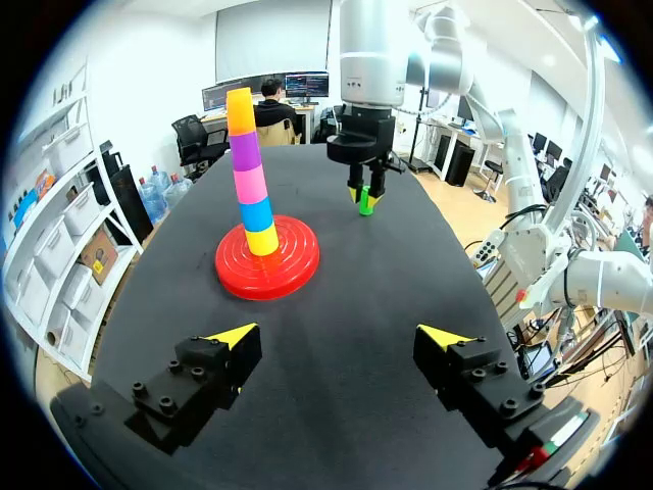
Prompt: Where along the depth axis is the spot at pixel (205, 95), counting from the camera in inches?
Response: The spot at pixel (205, 95) sits about 79 inches away.

Prompt: In this picture, how far from the camera is the spot at pixel (177, 302) in inches?
Response: About 10 inches.

Prompt: The spot at pixel (201, 133) further away than the spot at pixel (336, 264)? (Y/N)
Response: Y

Prompt: checking depth order, the spot at pixel (328, 430) or the spot at pixel (304, 191) nearer the camera?
Response: That's the spot at pixel (328, 430).

